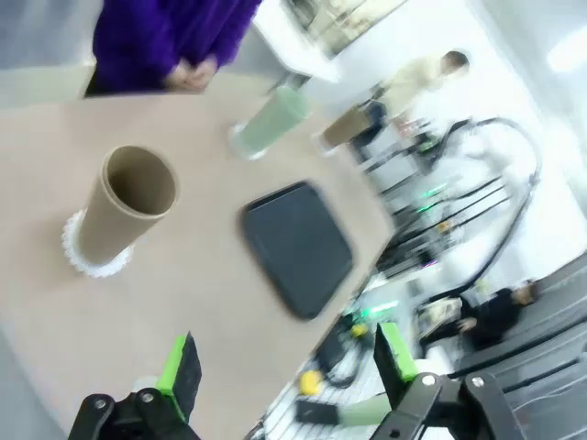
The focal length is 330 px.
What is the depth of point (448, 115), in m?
3.07
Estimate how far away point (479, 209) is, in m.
2.74
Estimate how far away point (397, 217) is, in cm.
275.9
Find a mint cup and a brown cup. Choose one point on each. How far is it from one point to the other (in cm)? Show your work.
Mint cup: at (286, 109), depth ~ 64.2 cm
Brown cup: at (353, 123), depth ~ 98.0 cm
Offset across the image ~ 21.5 cm
Depth offset = 98.0 - 64.2 = 33.8 cm
Distance = sqrt(offset across the image**2 + depth offset**2) = sqrt(21.5**2 + 33.8**2) = 40.1 cm
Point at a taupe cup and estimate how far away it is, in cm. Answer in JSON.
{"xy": [133, 196], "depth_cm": 36.9}
